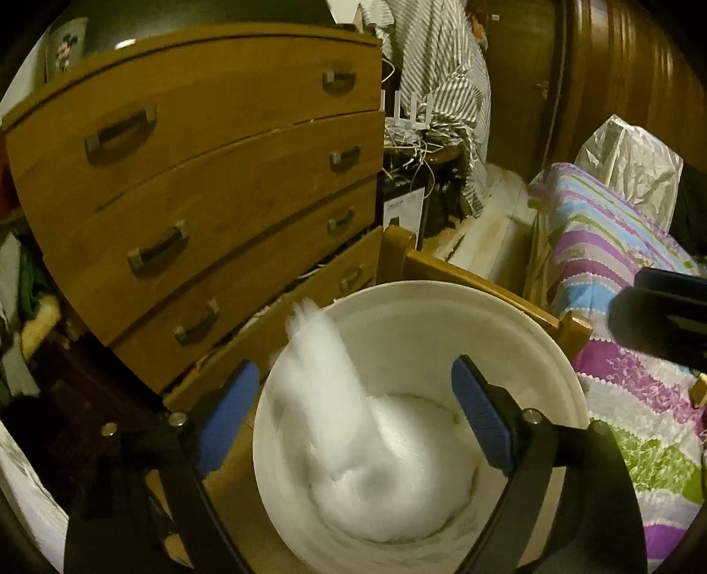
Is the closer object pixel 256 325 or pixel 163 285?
pixel 163 285

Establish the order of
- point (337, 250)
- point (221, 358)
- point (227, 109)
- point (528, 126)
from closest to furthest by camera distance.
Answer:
point (227, 109) < point (221, 358) < point (337, 250) < point (528, 126)

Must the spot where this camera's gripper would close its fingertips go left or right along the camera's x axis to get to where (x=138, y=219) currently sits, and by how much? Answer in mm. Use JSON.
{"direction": "left", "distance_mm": 304}

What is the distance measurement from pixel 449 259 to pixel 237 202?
93.7 centimetres

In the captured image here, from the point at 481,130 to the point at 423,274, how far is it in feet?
4.895

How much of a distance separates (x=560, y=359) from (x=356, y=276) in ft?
2.334

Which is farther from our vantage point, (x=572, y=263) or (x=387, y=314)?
(x=572, y=263)

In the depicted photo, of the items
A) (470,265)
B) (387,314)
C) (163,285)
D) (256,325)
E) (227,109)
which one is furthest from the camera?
(470,265)

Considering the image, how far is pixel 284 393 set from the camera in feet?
0.561

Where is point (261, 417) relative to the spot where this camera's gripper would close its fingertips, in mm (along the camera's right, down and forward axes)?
(-58, 42, 15)

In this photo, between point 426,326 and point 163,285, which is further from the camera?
point 163,285

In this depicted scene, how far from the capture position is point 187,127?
27.5 centimetres

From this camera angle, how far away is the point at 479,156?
1.226m

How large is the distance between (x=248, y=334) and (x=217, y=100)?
0.486 meters

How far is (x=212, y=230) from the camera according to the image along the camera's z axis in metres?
0.397

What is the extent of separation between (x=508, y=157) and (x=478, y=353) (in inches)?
102.21

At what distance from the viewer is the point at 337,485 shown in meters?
0.232

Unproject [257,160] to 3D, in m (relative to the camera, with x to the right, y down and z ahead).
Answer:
(-0.171, -0.228, 0.407)

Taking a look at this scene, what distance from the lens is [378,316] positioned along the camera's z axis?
0.803ft

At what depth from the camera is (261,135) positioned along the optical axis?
0.387 meters

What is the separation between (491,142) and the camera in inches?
80.52

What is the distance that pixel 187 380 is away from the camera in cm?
47.2

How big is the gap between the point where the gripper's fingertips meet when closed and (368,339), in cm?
12.8

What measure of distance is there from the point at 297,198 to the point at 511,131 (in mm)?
2414

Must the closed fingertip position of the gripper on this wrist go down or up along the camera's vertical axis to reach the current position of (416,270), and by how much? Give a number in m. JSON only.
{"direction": "up", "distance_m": 0.059}

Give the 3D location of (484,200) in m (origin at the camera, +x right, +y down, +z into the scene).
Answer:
(0.850, -0.607, 1.580)

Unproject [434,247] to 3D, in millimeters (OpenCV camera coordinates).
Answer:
(349, -200, 1176)
